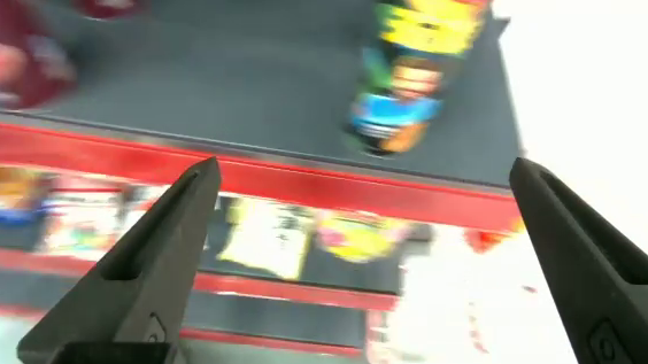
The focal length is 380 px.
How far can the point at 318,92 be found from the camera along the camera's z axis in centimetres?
35.1

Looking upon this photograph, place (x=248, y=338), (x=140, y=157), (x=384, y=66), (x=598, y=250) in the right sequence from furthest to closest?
(x=248, y=338)
(x=140, y=157)
(x=384, y=66)
(x=598, y=250)

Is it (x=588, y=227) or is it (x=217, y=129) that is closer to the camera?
(x=588, y=227)

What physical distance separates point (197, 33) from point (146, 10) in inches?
2.33

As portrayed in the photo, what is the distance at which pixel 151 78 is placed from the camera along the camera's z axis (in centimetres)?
33.7

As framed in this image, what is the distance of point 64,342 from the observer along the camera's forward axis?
0.06 meters

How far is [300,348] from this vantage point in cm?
103.8

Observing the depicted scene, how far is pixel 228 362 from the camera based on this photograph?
107.8 centimetres

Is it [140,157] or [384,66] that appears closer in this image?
[384,66]

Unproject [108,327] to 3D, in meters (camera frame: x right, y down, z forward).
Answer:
(-0.037, 0.025, 0.067)

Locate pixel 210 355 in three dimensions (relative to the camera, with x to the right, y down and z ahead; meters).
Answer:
(-0.320, 0.491, 1.079)

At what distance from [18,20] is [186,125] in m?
0.13

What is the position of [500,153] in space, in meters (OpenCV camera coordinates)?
(0.159, -0.026, 0.338)

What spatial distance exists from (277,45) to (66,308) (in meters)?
0.35

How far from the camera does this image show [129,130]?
0.31 meters

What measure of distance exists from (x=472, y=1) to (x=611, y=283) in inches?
6.63

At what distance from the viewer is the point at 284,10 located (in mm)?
408

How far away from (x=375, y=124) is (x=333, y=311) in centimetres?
87.2

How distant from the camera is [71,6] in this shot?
372 mm

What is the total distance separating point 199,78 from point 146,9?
0.361 ft

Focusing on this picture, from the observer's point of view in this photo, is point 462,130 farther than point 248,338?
No

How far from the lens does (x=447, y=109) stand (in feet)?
1.16

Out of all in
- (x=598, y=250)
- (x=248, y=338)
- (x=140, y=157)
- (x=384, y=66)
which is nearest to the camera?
(x=598, y=250)
